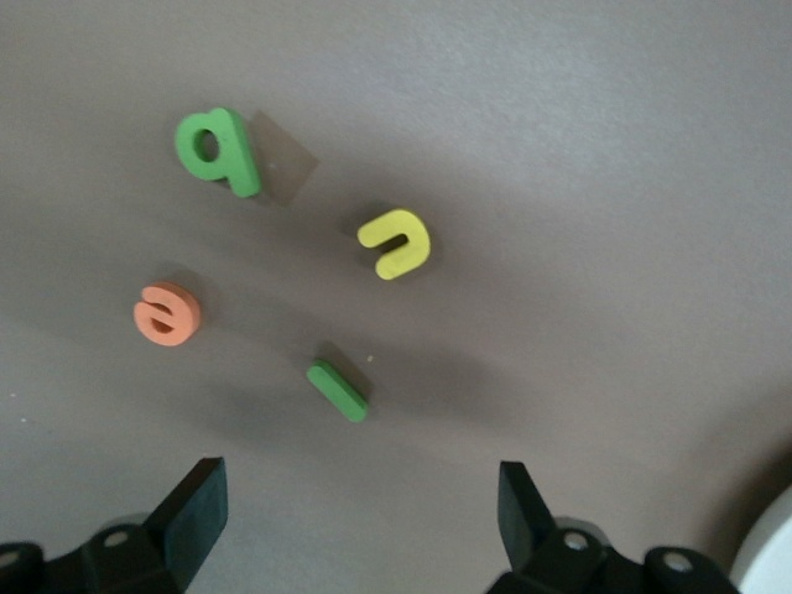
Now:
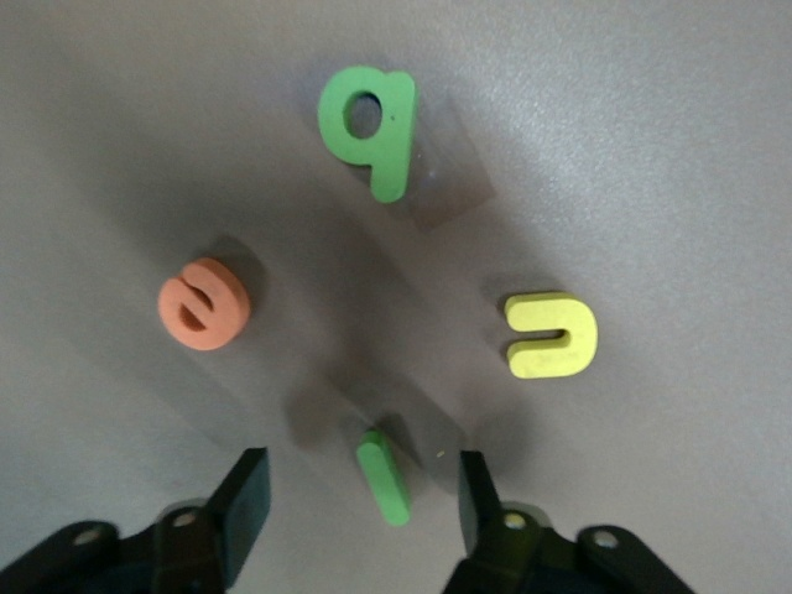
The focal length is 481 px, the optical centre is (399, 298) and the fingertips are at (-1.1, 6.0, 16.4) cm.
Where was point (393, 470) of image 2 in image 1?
[341, 382]
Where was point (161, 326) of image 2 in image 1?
[143, 337]
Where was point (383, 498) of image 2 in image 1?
[339, 404]
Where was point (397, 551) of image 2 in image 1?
[368, 442]
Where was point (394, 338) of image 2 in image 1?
[300, 288]
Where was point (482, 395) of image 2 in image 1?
[376, 304]
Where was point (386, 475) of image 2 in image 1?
[334, 386]
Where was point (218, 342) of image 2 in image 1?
[185, 334]
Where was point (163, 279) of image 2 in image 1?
[132, 305]
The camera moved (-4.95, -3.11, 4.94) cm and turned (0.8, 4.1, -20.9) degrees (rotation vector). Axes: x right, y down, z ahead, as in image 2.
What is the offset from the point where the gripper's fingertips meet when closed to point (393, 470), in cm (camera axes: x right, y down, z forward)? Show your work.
In image 1: (341, 382)
Lens distortion: small
Corrected for the turn = (341, 382) rotated by (-0.8, -4.1, 20.9) degrees = (278, 357)
Shift in x = 278 - 393 = -115 px
Pixels from centre = 278 - 399 = -121 px
Depth = (focal length * move right - pixels from centre * move ahead) / shift = (481 * (-4.95) - (-121) * 4.94) / (-115) = (-2380.95 - (-597.74)) / (-115) = -1783.21 / (-115) = 15.5 cm
Right of the camera = (x - centre x) * depth / focal length = (393 - 399) * 15.5 / 481 = -0.2 cm
Down from the camera = (y - centre y) * depth / focal length = (470 - 298) * 15.5 / 481 = 5.5 cm
Offset = (right, down, depth) - fingertips = (-0.2, 5.5, 15.5) - (-1.1, 6.0, 16.4) = (0.9, -0.5, -0.9) cm
Between the fingers? yes
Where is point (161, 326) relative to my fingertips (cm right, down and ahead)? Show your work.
In image 1: (143, 337)
Lens distortion: small
Corrected for the turn = (143, 337) rotated by (-0.8, -4.1, 20.9) degrees = (100, 241)
Shift in y = 241 - 326 = -85 px
Pixels from centre = 241 - 298 = -57 px
Depth = (focal length * move down - pixels from centre * move ahead) / shift = (481 * (-3.11) - (-57) * 4.94) / (-85) = (-1495.91 - (-281.58)) / (-85) = -1214.33 / (-85) = 14.3 cm
Right of the camera = (x - centre x) * depth / focal length = (161 - 399) * 14.3 / 481 = -7.1 cm
Down from the camera = (y - centre y) * depth / focal length = (326 - 298) * 14.3 / 481 = 0.8 cm
Offset = (right, down, depth) - fingertips = (-7.1, 0.8, 14.3) - (-1.1, 6.0, 16.4) = (-6.0, -5.2, -2.1) cm
Between the fingers? no
